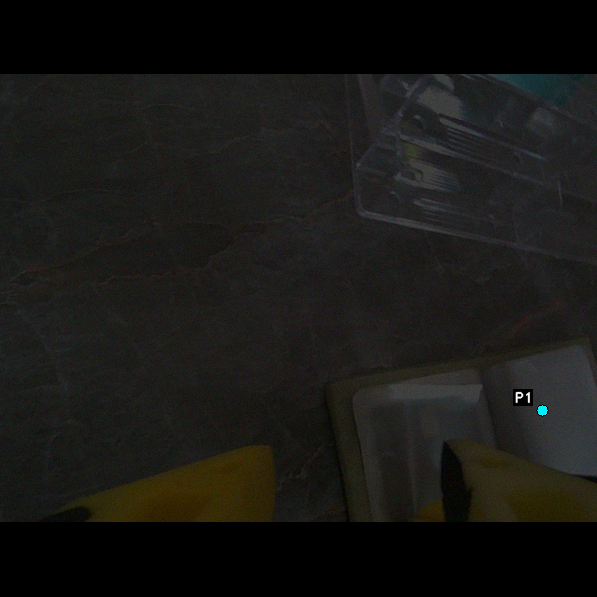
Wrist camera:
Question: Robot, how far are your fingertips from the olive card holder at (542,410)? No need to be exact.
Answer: 14 cm

